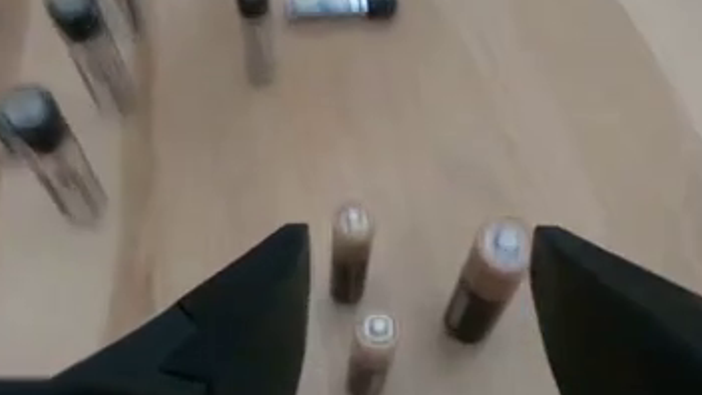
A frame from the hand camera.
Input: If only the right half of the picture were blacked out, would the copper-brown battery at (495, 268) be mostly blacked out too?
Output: yes
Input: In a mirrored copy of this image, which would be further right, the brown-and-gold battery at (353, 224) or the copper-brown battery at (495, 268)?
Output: the brown-and-gold battery
